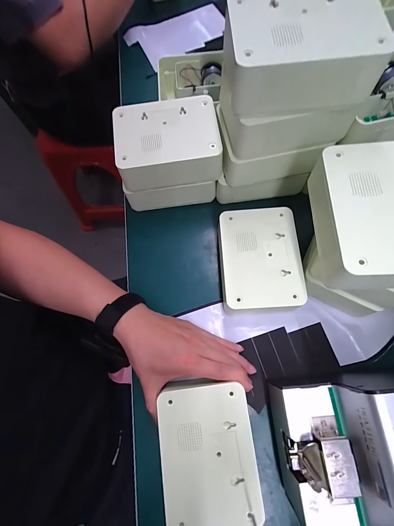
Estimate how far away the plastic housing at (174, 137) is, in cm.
37.2
